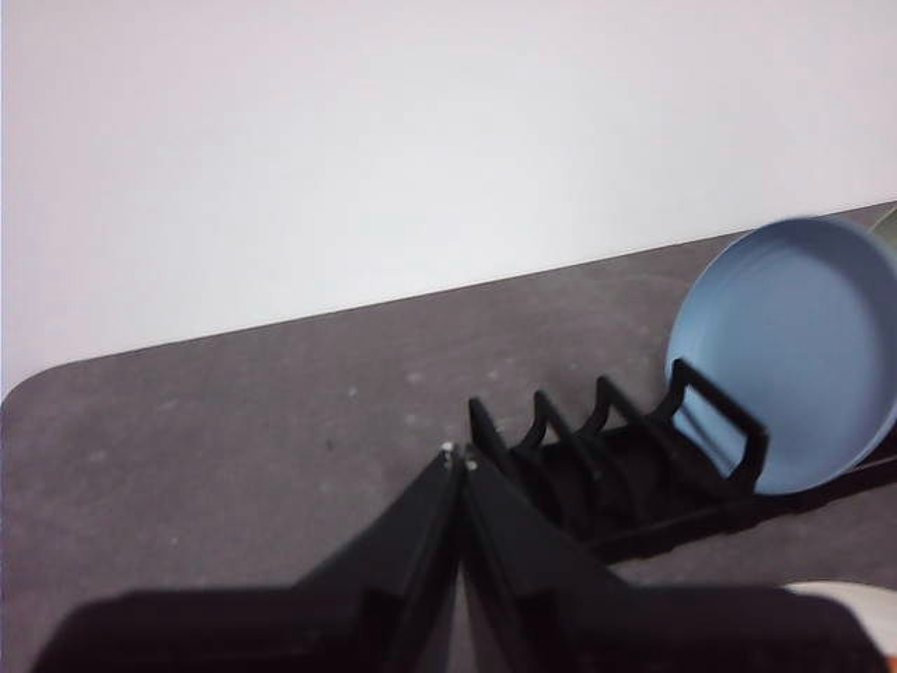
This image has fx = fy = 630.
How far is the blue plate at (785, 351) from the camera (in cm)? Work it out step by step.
Real span ≈ 19.8 cm
Edge pixels: (780, 222), (780, 495)
Apparent span = 495 − 222 = 273 px
Distance from the camera = focal length × real span / apparent span = 630 × 19.8 / 273 = 45.7 cm
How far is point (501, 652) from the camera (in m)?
0.083
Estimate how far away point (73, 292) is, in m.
0.729
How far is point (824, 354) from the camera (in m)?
0.439
